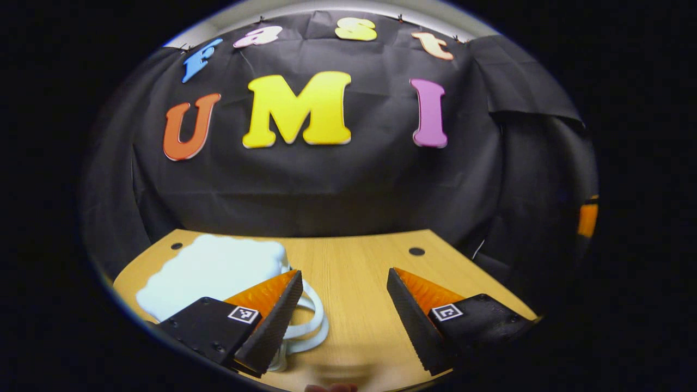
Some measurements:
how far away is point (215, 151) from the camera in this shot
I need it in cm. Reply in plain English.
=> Approximately 45.2 centimeters.
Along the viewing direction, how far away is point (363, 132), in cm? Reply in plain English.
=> Maybe 50.5 centimeters.
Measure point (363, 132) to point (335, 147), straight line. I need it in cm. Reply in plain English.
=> Just about 10.6 centimeters.
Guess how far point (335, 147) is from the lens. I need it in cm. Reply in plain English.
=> Roughly 50.8 centimeters from the viewpoint.
